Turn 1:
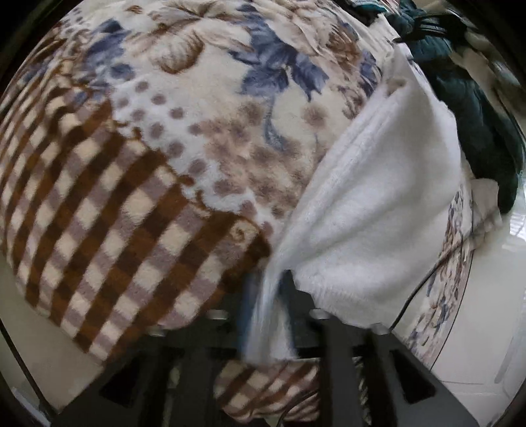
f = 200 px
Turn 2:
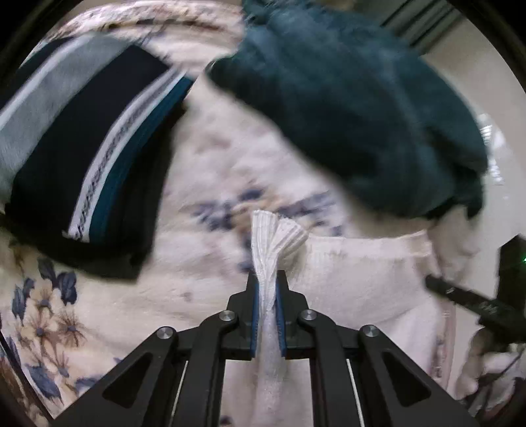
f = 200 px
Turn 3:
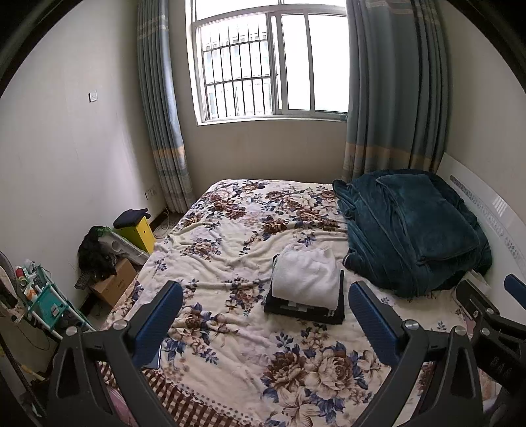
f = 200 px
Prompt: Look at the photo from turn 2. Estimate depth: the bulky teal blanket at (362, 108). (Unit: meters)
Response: 0.200m, roughly.

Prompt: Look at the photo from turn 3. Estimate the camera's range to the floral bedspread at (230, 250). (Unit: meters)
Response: That's 0.914m.

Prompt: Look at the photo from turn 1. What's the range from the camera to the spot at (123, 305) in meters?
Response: Roughly 0.104m.

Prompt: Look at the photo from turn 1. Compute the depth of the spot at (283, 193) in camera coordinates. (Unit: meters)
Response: 0.148m or so.

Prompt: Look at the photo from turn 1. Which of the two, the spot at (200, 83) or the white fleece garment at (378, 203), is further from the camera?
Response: I think the white fleece garment at (378, 203).

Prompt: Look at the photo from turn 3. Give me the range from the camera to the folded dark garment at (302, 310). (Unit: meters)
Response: 0.621m.

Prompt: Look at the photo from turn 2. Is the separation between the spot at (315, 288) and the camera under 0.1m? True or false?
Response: false

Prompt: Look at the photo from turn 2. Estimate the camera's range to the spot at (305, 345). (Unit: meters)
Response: 0.065m from the camera.

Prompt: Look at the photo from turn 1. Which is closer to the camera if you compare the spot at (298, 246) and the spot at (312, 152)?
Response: Pretty sure it's the spot at (298, 246).

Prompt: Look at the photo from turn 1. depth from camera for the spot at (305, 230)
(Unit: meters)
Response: The camera is 0.135m from the spot at (305, 230).

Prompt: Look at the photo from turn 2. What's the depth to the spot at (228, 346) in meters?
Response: That's 0.064m.

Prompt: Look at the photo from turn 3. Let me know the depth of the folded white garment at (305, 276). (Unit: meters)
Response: 0.673m from the camera.

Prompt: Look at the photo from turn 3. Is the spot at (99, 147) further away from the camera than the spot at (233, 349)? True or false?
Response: true

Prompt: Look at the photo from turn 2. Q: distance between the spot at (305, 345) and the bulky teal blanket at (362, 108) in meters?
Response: Roughly 0.255m in a straight line.

